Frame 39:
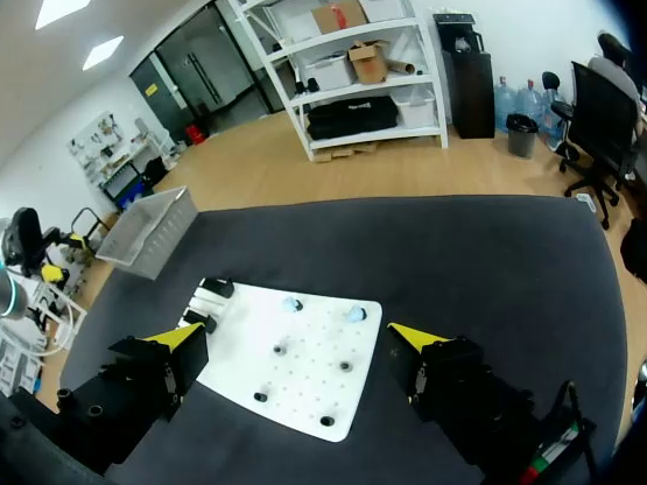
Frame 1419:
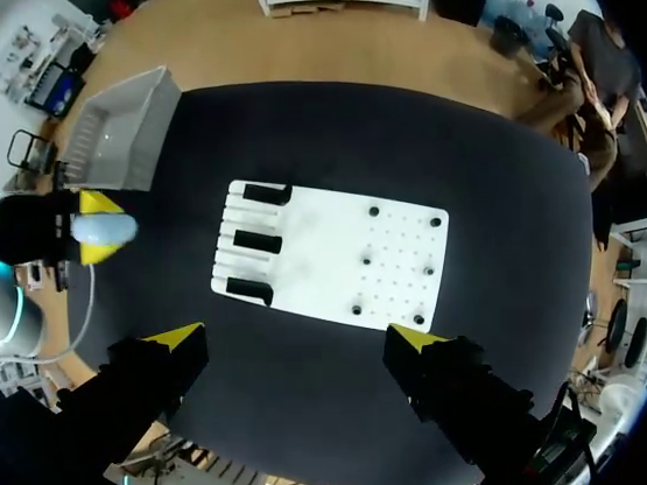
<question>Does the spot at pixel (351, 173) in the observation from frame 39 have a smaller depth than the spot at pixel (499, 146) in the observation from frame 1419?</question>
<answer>Nope</answer>
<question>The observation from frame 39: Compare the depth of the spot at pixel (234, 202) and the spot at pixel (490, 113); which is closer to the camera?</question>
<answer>The spot at pixel (490, 113)</answer>
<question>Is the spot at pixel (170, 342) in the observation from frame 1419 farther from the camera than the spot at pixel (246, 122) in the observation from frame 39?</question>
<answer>Nope</answer>
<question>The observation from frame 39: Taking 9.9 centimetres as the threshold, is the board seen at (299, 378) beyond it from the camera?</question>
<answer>Yep</answer>
